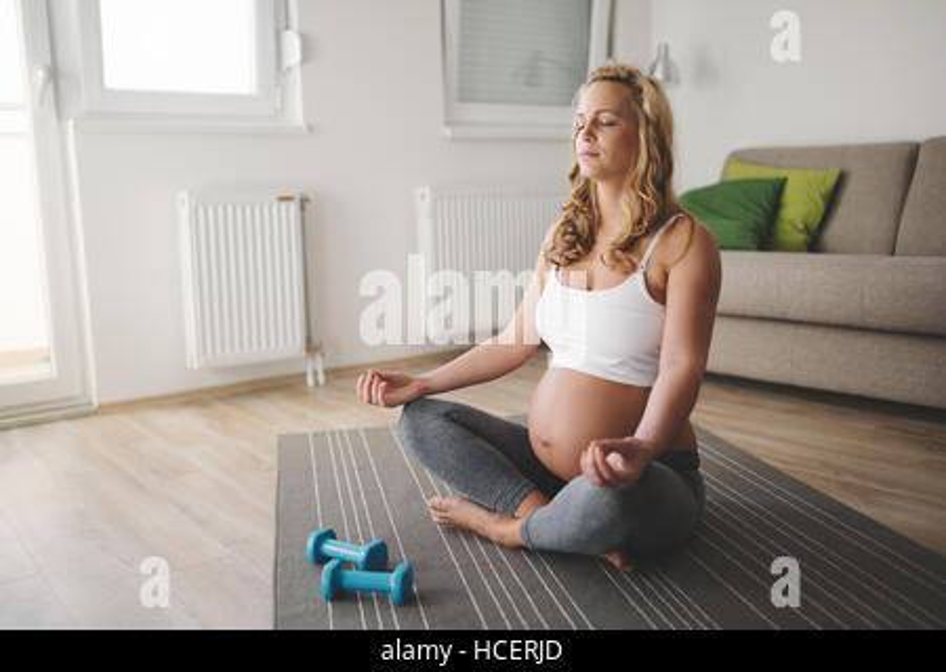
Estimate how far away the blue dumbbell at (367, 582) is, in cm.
132.2
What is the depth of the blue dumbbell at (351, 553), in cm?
143.7
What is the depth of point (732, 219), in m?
3.029
